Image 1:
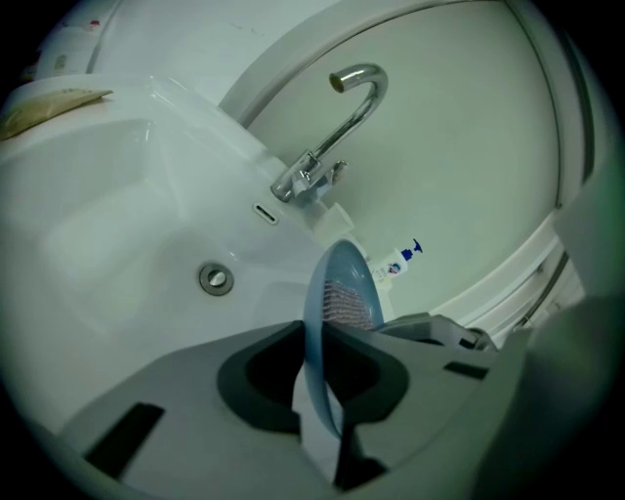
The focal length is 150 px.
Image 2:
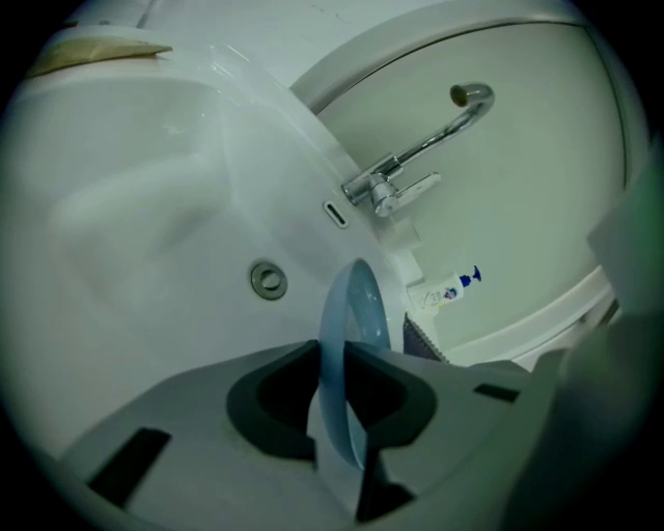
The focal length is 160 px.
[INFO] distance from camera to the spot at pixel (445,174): 13.4 in
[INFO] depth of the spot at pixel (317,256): 11.2 in
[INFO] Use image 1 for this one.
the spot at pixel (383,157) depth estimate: 15.7 in
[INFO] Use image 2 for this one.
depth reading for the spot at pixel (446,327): 18.6 in
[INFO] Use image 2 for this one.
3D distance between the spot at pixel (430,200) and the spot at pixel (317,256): 13.6 in
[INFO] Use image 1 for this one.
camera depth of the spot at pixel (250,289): 10.9 in
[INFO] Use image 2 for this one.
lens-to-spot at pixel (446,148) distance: 12.6 in
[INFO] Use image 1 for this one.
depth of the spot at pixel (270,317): 10.7 in
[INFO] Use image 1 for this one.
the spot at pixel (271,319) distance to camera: 10.7 in
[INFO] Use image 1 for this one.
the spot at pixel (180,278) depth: 7.7 in
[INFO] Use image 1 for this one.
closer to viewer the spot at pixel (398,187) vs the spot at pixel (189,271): the spot at pixel (189,271)
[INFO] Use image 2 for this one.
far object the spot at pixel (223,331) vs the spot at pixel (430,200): the spot at pixel (430,200)
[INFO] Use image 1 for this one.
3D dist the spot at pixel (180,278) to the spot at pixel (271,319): 7.2 in
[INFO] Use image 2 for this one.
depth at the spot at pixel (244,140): 7.1 in
